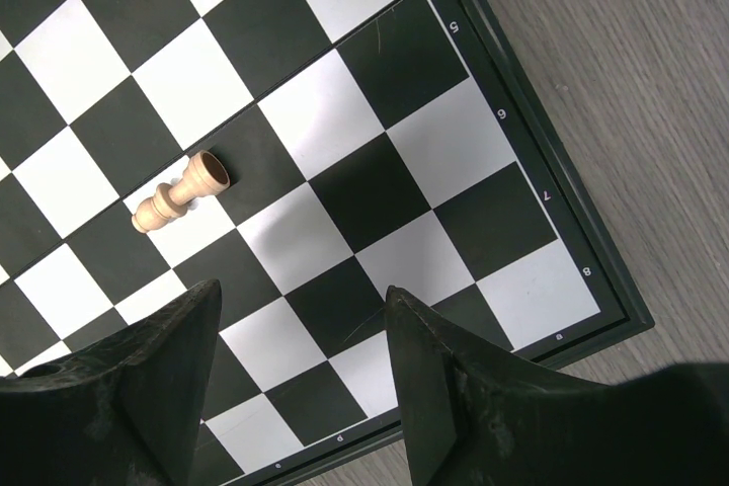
How far away from the fingertips is the dozen pale beige wooden chessmen @ (206, 181)? I need it in mm. A rough figure will do. Leave out the unit.
56
For alignment with the board @ (357, 103), would you move the gripper left or right?
right
What is the forward (approach-axis) distance from the jaw tips to the board @ (357, 103)? I need it in mm. A rough figure will do. Leave out the unit.
64
